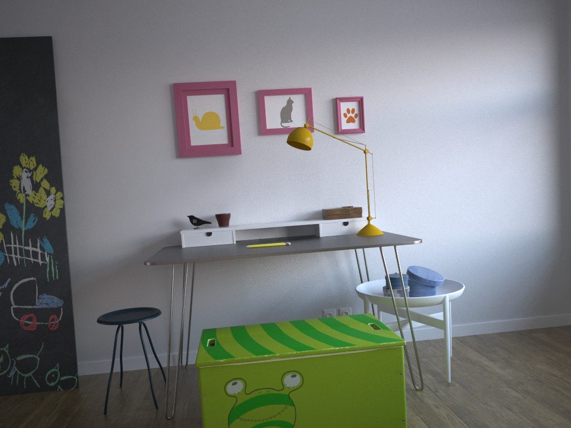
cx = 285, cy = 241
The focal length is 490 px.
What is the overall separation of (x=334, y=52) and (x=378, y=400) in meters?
2.11

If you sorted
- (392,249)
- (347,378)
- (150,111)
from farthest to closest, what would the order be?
(392,249)
(150,111)
(347,378)

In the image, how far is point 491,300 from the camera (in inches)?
130

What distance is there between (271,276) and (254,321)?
31cm

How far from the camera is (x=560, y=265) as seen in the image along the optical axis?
333 centimetres

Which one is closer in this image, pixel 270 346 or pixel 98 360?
pixel 270 346

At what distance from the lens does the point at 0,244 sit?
278cm

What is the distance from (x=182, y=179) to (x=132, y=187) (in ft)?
0.98

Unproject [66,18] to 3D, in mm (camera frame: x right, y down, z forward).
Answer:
(-1270, -1289, 2858)

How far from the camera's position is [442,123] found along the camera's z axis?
3160mm

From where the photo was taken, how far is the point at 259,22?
2981 millimetres

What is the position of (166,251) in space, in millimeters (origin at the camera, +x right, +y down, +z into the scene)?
(-655, 55, 2719)

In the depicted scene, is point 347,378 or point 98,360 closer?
point 347,378

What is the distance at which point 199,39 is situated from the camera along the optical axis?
295cm

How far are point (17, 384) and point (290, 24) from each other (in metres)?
2.64

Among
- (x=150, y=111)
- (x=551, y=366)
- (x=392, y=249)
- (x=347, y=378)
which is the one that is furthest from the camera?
(x=392, y=249)

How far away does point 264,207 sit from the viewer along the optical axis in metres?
3.08

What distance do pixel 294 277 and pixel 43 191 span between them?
156cm

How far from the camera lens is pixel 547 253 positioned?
10.9ft

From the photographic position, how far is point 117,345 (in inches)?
120

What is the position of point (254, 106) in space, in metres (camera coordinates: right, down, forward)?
(-0.19, -0.82, 3.02)

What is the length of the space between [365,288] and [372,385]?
3.44 feet

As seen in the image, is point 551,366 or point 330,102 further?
point 330,102
